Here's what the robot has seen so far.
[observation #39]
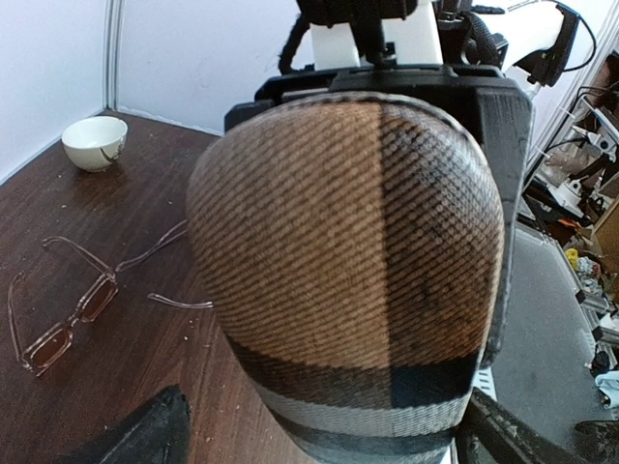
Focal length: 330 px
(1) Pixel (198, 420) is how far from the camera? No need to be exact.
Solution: It's about 262 millimetres away.
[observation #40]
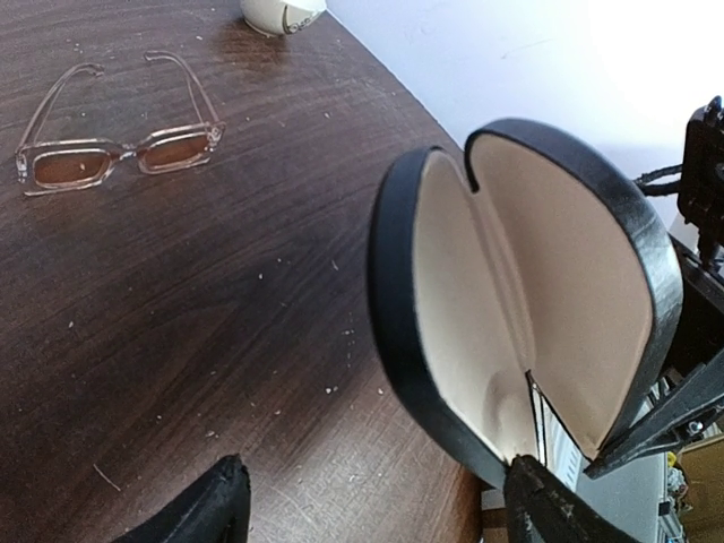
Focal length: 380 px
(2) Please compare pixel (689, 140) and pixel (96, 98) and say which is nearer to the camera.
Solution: Pixel (689, 140) is the nearer one.
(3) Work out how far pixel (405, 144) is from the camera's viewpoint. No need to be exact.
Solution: Maybe 472 millimetres.
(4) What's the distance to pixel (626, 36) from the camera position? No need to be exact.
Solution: Approximately 414 millimetres.
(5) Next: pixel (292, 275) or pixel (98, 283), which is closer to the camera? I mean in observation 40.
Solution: Pixel (98, 283), I think.
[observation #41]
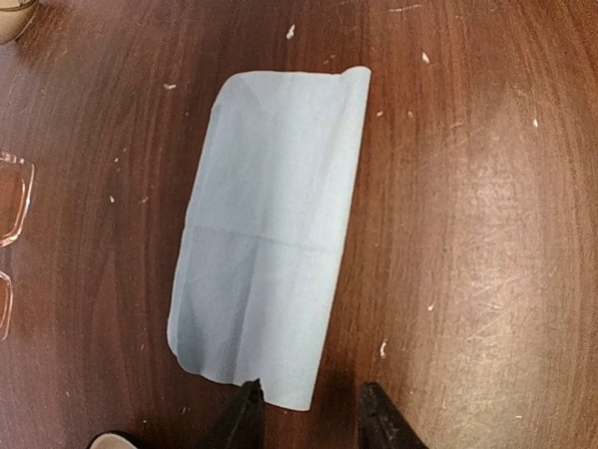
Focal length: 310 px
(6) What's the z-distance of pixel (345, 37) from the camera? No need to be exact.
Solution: About 125 millimetres.
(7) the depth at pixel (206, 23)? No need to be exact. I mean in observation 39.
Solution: Somewhere near 545 millimetres.
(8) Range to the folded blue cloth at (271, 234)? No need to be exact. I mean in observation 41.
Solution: Its depth is about 122 millimetres.
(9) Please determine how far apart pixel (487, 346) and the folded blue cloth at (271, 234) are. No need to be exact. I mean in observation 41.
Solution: Close to 95 millimetres.
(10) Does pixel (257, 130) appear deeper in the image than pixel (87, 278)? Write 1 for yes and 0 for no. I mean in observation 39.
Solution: 0
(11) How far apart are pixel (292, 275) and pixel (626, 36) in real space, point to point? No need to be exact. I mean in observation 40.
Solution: 604 millimetres or so.
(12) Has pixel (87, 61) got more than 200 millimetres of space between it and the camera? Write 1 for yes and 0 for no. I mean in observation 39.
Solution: 1
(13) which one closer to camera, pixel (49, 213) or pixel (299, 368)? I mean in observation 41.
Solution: Pixel (299, 368) is nearer the lens.
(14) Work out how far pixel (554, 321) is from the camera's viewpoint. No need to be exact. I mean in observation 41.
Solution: Pixel (554, 321) sits about 94 millimetres away.
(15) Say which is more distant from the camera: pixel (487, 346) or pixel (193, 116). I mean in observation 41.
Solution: Pixel (193, 116) is more distant.
